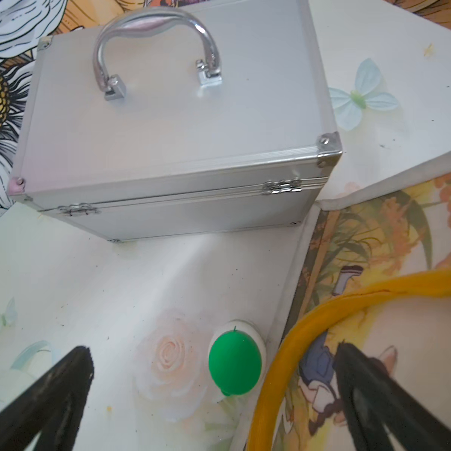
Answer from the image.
From this photo, how wide is the green cap near (235,368), in meters? No need to be exact. Number only.
Answer: 0.04
How far is the green cap near (235,368) from me, looking through this camera, in meters? No need to be exact. Number only.
Answer: 0.19
